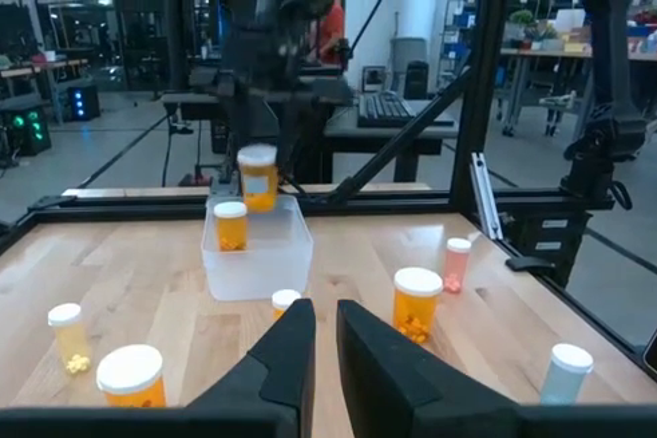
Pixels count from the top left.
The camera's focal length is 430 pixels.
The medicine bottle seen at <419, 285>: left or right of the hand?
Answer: right
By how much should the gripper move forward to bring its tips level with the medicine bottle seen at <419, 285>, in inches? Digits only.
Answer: 10.7
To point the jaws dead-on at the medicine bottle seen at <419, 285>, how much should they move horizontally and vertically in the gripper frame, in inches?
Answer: right 4.4, down 4.7
